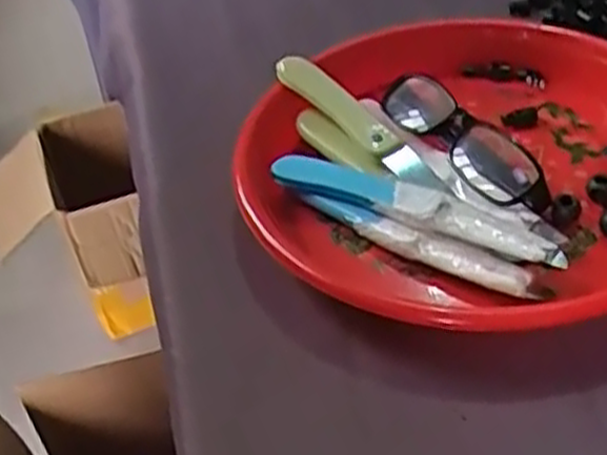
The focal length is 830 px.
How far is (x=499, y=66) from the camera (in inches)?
20.70

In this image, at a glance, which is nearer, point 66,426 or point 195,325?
point 195,325

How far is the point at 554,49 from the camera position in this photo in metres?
0.457

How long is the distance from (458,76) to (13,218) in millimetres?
638

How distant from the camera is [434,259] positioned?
0.400m

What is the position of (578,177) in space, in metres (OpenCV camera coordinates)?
(0.149, -0.027, 0.444)

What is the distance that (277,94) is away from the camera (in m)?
0.493

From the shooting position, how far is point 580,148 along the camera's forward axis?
46.5 cm

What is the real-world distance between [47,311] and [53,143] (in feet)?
2.884

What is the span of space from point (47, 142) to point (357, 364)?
0.867 meters

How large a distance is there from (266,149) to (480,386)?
18.9 centimetres

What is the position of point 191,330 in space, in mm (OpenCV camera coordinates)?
(-55, 51, 413)

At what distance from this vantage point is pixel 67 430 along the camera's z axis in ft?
2.401

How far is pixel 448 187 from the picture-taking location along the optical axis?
16.54 inches

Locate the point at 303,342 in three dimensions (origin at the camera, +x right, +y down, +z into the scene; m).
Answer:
(0.000, 0.053, 0.387)

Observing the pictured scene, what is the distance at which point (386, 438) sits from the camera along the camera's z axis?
13.61 inches

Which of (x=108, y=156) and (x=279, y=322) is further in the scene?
(x=108, y=156)

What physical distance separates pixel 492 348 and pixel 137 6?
0.576 meters

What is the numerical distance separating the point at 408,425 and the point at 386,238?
10.2 centimetres

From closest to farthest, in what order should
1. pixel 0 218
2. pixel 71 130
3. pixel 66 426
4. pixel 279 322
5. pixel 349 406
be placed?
pixel 349 406 → pixel 279 322 → pixel 66 426 → pixel 0 218 → pixel 71 130

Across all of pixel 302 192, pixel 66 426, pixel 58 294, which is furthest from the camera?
pixel 58 294

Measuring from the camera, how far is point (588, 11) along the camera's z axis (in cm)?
55.7

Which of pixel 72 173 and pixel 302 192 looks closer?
pixel 302 192
